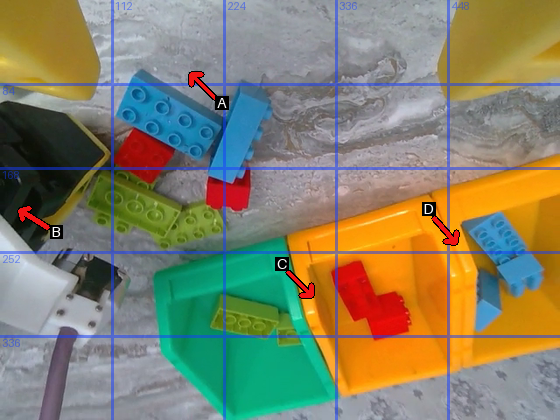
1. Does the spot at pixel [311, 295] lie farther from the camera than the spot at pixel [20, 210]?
Yes
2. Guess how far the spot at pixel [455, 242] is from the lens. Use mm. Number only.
256
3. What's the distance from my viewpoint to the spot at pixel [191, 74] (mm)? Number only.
233
